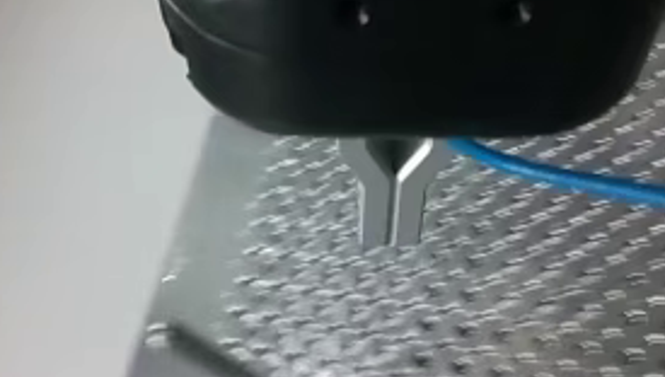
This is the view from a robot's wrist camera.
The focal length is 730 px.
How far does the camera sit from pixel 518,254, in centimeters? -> about 40.1 centimeters
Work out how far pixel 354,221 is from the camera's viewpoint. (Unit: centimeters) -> about 43.8 centimeters
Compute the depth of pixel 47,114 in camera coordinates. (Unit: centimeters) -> about 57.0 centimeters
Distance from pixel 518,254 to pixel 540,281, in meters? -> about 0.019 meters
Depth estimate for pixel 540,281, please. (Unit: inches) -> about 15.4 inches
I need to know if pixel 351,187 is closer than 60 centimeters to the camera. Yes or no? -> yes
